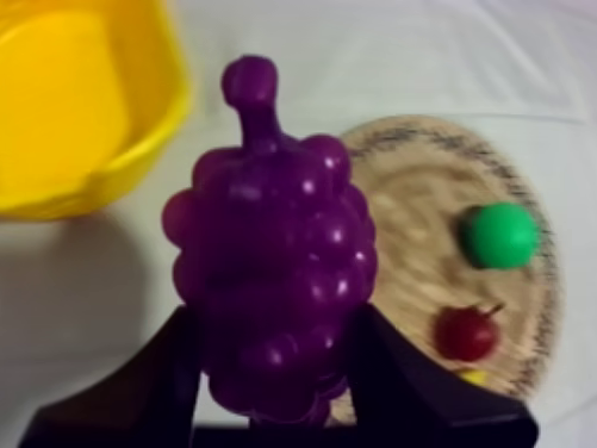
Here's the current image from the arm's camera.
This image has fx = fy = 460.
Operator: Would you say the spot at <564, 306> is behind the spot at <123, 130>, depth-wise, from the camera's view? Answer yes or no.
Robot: Yes.
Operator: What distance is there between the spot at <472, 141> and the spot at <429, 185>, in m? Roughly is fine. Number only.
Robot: 0.08
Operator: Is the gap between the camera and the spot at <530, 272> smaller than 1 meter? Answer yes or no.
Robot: Yes.
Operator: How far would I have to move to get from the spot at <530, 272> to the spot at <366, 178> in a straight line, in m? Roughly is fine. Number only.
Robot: 0.21
